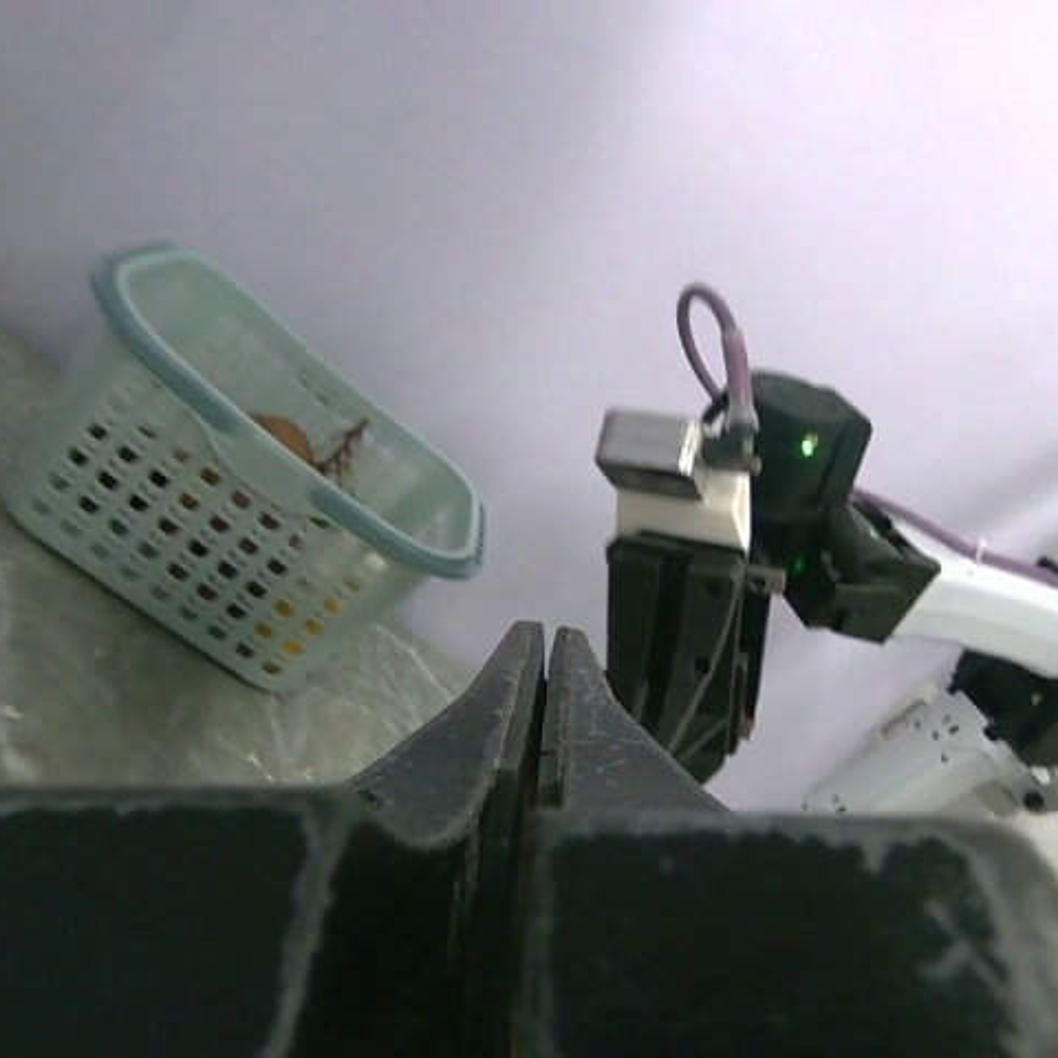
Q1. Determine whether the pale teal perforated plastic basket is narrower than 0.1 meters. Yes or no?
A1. No

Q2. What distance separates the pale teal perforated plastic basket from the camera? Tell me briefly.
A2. Maybe 0.524 meters.

